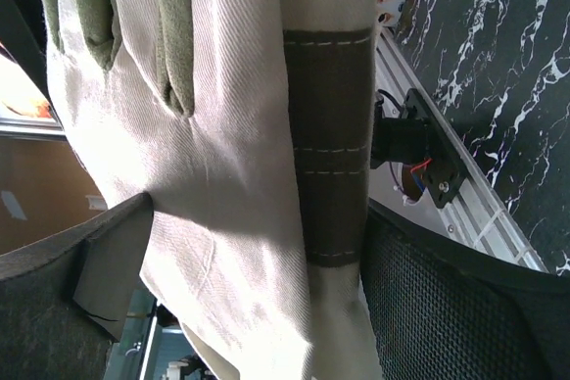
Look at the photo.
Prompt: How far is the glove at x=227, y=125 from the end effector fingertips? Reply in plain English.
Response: Looks like 2.1 inches.

